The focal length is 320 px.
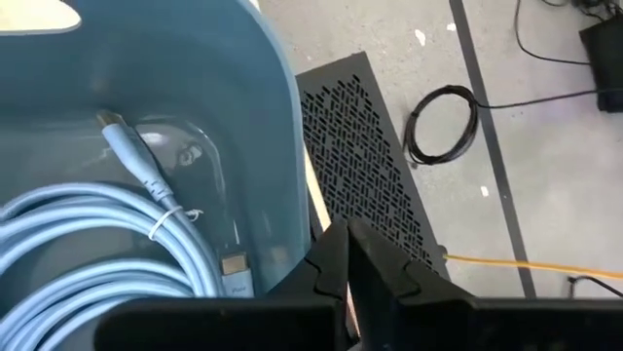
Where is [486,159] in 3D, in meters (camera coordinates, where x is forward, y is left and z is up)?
(1.206, -0.667, 0.070)

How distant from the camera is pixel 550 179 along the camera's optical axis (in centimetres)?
130.9

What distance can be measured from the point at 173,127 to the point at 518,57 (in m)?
1.406

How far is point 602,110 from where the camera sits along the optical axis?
1.372m

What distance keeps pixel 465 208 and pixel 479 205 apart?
0.219 feet

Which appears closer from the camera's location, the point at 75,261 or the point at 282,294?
the point at 282,294

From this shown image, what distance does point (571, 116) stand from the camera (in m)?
1.324

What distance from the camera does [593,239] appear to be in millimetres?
1406

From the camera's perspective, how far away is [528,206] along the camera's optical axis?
128.3 cm

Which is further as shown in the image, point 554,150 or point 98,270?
point 554,150

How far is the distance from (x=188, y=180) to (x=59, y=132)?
69mm

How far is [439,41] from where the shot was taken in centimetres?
103.1

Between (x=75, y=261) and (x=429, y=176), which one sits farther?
(x=429, y=176)

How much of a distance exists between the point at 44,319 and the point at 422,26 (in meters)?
1.131

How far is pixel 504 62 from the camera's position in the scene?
117.9cm

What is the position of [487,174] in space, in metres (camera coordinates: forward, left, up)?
(1.212, -0.674, 0.014)

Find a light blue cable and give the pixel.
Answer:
[117,244]

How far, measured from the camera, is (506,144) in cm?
123.1
